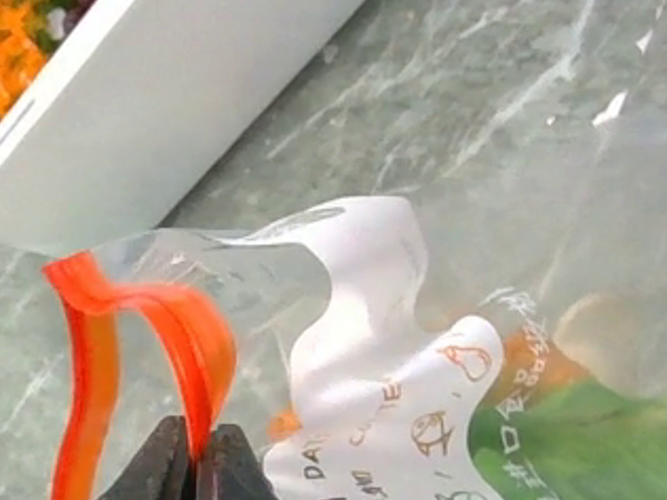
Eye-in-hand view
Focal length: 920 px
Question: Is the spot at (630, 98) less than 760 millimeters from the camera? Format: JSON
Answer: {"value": true}

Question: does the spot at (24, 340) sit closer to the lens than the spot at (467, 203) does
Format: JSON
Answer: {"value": false}

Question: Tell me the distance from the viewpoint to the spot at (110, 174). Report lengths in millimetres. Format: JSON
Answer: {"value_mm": 507}

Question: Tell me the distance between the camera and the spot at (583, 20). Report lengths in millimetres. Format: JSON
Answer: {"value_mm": 451}

